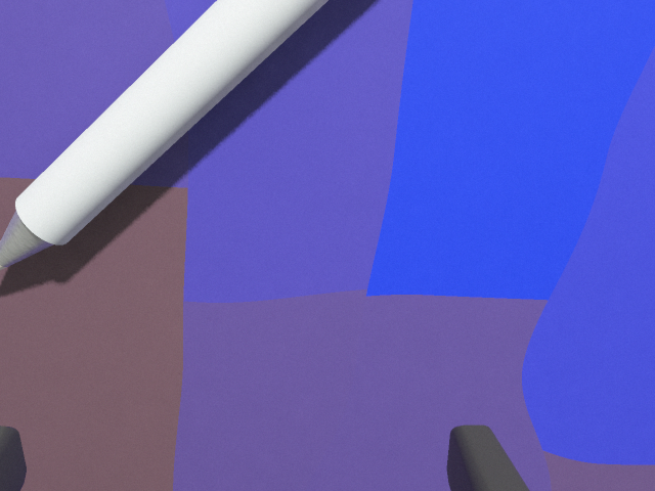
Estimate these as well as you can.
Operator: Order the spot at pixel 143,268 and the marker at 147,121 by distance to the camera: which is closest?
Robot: The marker at 147,121.
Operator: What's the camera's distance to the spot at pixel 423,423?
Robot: 0.147 m.
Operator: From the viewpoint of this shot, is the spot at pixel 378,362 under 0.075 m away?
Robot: No.
